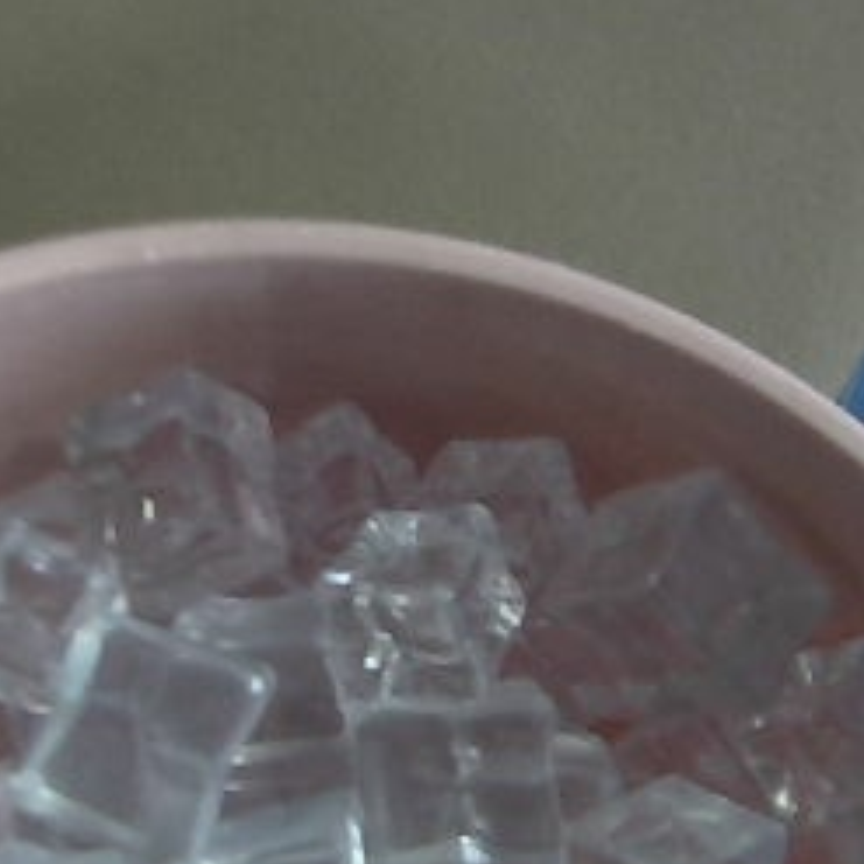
Would swinging the camera right bring the ice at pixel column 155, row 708 closer to the middle of the image?
Options: no | yes
no
Would the ice be in the half of this photo touching the neighbouring image if the neighbour went on the right?
Options: yes | no
no
